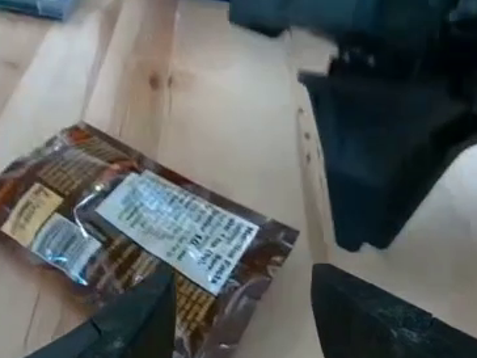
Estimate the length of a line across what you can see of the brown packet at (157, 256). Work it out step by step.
Actual size ≈ 12.4 cm
Edge pixels: (5, 170), (252, 310)
Apparent size = √((252 - 5)² + (310 - 170)²) = 284 px
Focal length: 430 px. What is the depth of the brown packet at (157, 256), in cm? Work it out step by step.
Distance from the camera = focal length · actual size / apparent size = 430 · 12.4 / 284 = 18.8 cm
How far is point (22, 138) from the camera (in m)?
0.224
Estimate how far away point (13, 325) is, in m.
0.159
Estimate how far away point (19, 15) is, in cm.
30.7
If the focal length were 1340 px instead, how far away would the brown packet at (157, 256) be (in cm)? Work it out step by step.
Distance from the camera = focal length · actual size / apparent size = 1340 · 12.4 / 284 = 58.5 cm
